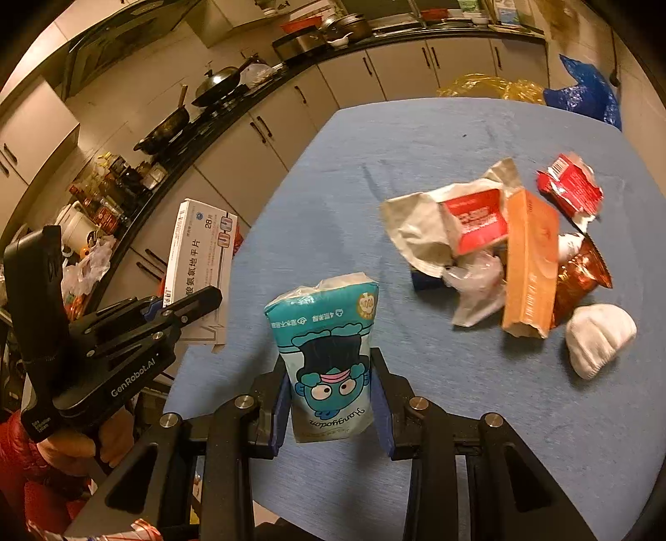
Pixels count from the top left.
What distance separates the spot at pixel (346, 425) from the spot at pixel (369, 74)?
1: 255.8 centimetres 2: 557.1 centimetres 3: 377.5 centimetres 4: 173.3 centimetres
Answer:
4: 173.3 centimetres
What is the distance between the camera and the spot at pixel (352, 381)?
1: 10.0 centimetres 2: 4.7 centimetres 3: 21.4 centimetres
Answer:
1: 10.0 centimetres
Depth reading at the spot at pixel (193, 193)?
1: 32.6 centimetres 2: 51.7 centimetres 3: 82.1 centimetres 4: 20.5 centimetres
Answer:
3: 82.1 centimetres
